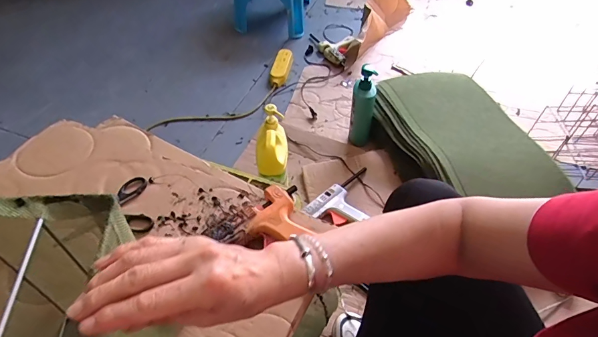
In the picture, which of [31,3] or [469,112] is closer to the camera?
[469,112]

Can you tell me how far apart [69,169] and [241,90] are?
0.76m

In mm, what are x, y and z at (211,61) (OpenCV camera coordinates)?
(-305, -374, 1381)

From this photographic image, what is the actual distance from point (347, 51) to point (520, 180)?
0.75 metres

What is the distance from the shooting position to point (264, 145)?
877 mm

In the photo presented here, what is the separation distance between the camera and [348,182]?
1061 millimetres

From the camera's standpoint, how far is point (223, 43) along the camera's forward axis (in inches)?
56.46

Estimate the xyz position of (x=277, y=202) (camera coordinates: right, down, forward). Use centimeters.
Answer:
(-3.2, 5.3, 58.0)

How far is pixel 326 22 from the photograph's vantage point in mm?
1620

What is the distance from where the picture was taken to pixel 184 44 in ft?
4.82

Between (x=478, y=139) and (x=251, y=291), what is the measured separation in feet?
2.91

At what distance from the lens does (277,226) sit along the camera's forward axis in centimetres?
55.6

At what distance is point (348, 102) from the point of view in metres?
1.28

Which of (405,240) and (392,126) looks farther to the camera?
(392,126)

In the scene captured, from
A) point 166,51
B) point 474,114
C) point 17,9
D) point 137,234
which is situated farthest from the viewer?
point 17,9

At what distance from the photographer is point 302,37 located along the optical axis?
1591mm

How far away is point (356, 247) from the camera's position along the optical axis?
1.126 ft

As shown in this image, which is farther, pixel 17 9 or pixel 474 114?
pixel 17 9

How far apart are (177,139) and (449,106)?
80.5cm

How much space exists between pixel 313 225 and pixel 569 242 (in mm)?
386

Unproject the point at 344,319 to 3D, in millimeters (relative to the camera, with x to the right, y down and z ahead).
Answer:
(96, 316, 767)

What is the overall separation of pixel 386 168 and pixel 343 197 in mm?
165

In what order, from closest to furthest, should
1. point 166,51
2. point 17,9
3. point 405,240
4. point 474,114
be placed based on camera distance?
1. point 405,240
2. point 474,114
3. point 166,51
4. point 17,9
